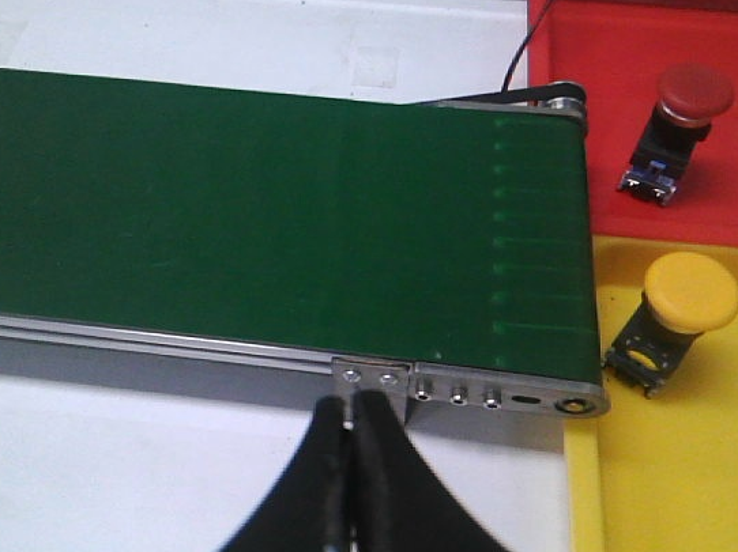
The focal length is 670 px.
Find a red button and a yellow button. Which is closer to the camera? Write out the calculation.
Red button: pixel (696, 93), depth ≈ 34.6 cm
Yellow button: pixel (693, 294), depth ≈ 28.3 cm
Compare the depths: 28.3 < 34.6
Closer to the camera: yellow button
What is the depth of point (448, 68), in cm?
47.5
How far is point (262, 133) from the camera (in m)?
0.348
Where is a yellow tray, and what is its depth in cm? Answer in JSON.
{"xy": [678, 473], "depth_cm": 31.9}
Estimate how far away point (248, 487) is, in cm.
32.3
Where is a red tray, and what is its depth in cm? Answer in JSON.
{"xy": [602, 42], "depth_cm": 48.3}
